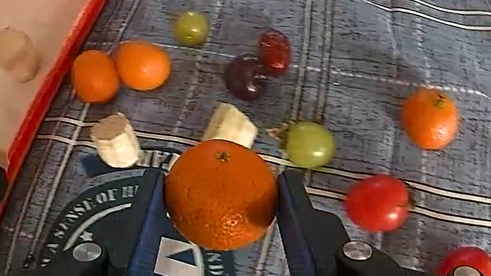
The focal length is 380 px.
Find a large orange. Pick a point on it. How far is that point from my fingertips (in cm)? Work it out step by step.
Where the fingertips would meet: at (221, 186), depth ≈ 12.9 cm
Large orange: at (221, 195), depth ≈ 10.4 cm
Ahead = object depth - fingertip depth = 10.4 - 12.9 = -2.5 cm
Right of the fingertips ≈ 0.0 cm
Down from the fingertips ≈ -0.5 cm
Total distance = sqrt(ahead^2 + right^2 + down^2) = sqrt((-2.5)^2 + 0.0^2 + (-0.5)^2) = 2.5 cm
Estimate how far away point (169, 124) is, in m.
0.240
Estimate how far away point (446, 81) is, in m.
0.217
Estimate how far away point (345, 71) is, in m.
0.244
